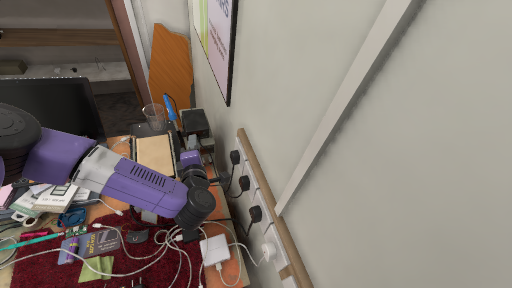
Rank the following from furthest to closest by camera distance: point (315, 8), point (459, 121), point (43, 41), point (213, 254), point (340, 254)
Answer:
point (43, 41)
point (213, 254)
point (340, 254)
point (315, 8)
point (459, 121)

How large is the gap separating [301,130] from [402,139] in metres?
0.157

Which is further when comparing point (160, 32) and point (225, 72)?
point (160, 32)

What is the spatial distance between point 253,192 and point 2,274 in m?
0.692

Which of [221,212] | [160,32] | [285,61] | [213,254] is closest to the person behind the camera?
[285,61]

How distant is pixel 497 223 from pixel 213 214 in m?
0.702

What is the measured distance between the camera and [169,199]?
0.420 m

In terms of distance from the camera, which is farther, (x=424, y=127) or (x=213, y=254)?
(x=213, y=254)

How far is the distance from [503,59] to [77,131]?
1032mm

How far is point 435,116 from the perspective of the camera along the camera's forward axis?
6.17 inches

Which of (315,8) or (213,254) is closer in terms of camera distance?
(315,8)

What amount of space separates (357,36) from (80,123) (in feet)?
3.047

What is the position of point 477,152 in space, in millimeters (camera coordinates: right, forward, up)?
(145, 138, -6)

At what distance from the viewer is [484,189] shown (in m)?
0.138

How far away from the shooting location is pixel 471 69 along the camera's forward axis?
0.134 metres

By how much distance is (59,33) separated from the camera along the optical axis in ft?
5.106

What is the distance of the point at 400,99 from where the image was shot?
0.179 meters

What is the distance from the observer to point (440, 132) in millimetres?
156

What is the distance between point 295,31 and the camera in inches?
11.75

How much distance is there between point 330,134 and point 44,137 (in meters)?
0.436

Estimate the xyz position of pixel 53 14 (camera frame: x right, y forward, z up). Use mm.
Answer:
(-1466, 1529, 938)

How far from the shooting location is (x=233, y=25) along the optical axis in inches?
20.09

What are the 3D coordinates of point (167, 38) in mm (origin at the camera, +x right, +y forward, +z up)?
(-519, 1239, 619)
